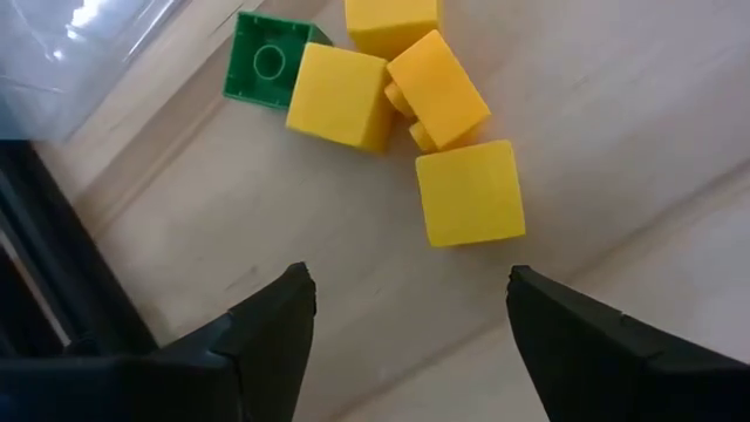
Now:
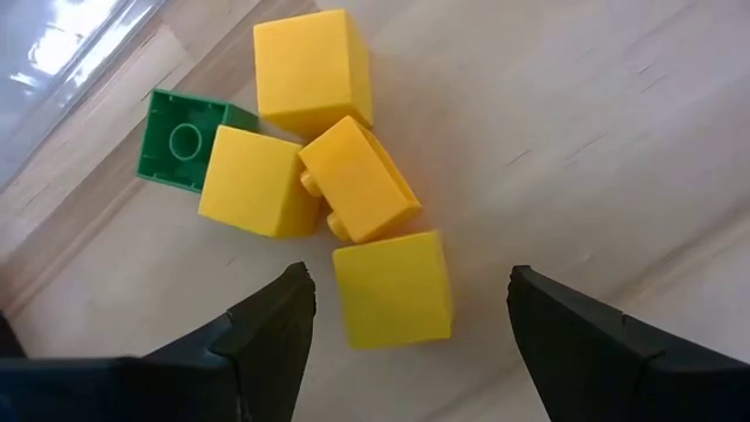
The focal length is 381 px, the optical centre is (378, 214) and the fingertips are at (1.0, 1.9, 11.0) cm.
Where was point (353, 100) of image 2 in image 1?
[438, 16]
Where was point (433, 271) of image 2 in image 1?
[508, 176]
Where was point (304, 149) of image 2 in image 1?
[391, 62]
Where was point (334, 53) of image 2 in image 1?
out of view
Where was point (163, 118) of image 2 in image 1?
[247, 40]
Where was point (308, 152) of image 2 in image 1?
[395, 66]
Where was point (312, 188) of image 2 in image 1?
[396, 99]
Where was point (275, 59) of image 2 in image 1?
out of view
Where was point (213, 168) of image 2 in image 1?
[301, 83]
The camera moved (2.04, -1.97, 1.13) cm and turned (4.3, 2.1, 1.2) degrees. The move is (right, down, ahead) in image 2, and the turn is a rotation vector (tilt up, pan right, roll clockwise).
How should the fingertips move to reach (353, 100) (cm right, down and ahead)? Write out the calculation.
In image 1: (438, 16)
Lens distortion: small
Without the rotation = (438, 16) rotated by (-4.3, -2.1, -1.2) degrees = (418, 51)
Disparity in x = 418 - 353 = 65 px
Pixels from centre = 418 - 378 = 40 px
Depth = (focal length * move right - pixels from centre * move ahead) / disparity = (381 * 2.04 - 40 * 1.13) / 65 = (777.24 - 45.2) / 65 = 732.04 / 65 = 11.3 cm
Right of the camera = (x - centre x) * depth / focal length = (353 - 378) * 11.3 / 381 = -0.7 cm
Down from the camera = (y - centre y) * depth / focal length = (100 - 214) * 11.3 / 381 = -3.4 cm
Offset = (right, down, depth) - fingertips = (-0.7, -3.4, 11.3) - (1.0, 1.9, 11.0) = (-1.7, -5.3, 0.3) cm
Between the fingers? no
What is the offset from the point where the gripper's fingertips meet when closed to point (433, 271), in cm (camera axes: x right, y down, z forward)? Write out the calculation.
In image 1: (508, 176)
Lens distortion: small
Without the rotation = (508, 176) rotated by (-4.3, -2.1, -1.2) degrees = (491, 202)
Disparity in y = 202 - 271 = -69 px
Pixels from centre = 202 - 214 = -12 px
Depth = (focal length * move down - pixels from centre * move ahead) / disparity = (381 * (-1.97) - (-12) * 1.13) / (-69) = (-750.57 - (-13.56)) / (-69) = -737.01 / (-69) = 10.7 cm
Right of the camera = (x - centre x) * depth / focal length = (433 - 378) * 10.7 / 381 = 1.5 cm
Down from the camera = (y - centre y) * depth / focal length = (271 - 214) * 10.7 / 381 = 1.6 cm
Offset = (right, down, depth) - fingertips = (1.5, 1.6, 10.7) - (1.0, 1.9, 11.0) = (0.5, -0.3, -0.3) cm
Between the fingers? yes
